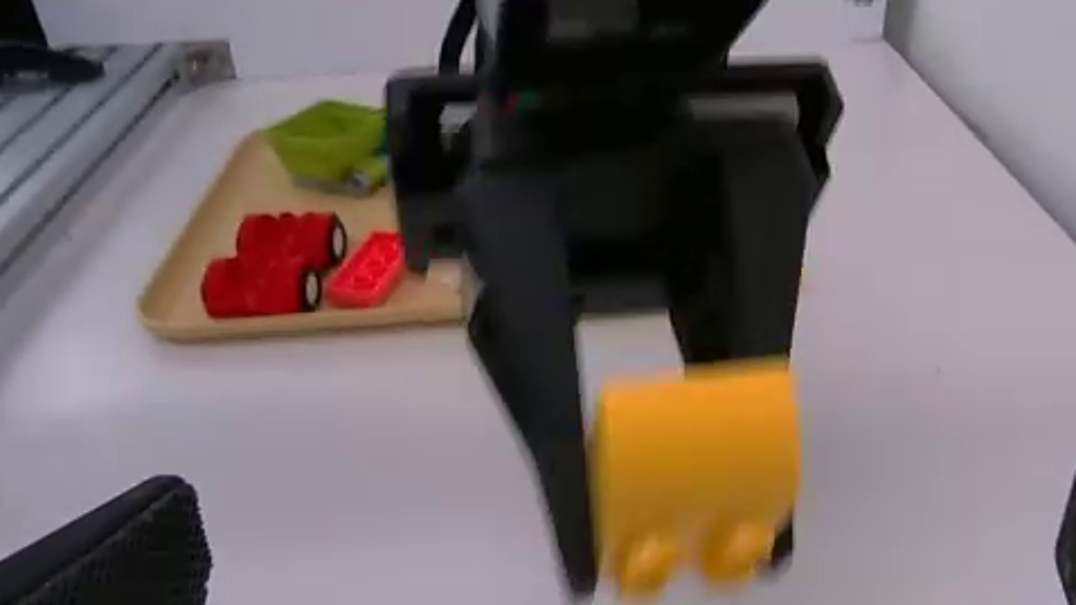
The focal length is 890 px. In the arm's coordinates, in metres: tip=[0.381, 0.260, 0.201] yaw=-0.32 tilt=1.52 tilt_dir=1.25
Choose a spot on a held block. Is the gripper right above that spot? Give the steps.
Held block: pixel (694, 464)
Spot straight below the gripper: below the picture
Offset right in the picture ≈ 0.010 m
Offset up in the picture ≈ 0.036 m
Picture right, in the arm's axes = (cos(yaw), sin(yaw)) = (cos(-0.32), sin(-0.32)) = (0.949, -0.315)
Picture up, in the arm's axes = (-sin(yaw), cos(yaw)) = (0.315, 0.949)
Move = offset right * picture right + offset up * picture up = 0.010 * (0.949, -0.315) + 0.036 * (0.315, 0.949) = (0.021, 0.031) m
New position = tip + move = (0.381, 0.260) + (0.021, 0.031) = (0.402, 0.291) m
Distance to move = sqrt(0.021^2 + 0.031^2) = 0.037 m
Lined up (within 0.02 m)? 0.037 >= 0.02, so no
